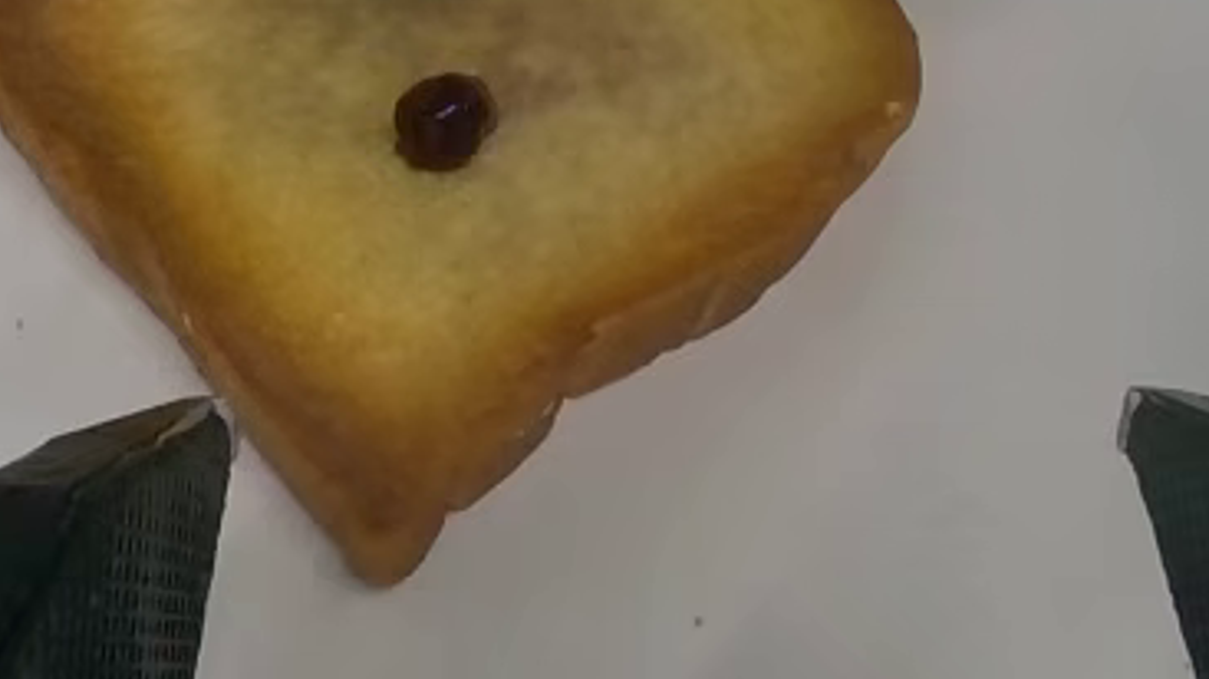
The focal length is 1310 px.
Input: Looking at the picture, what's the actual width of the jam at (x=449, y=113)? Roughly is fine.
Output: 15 mm
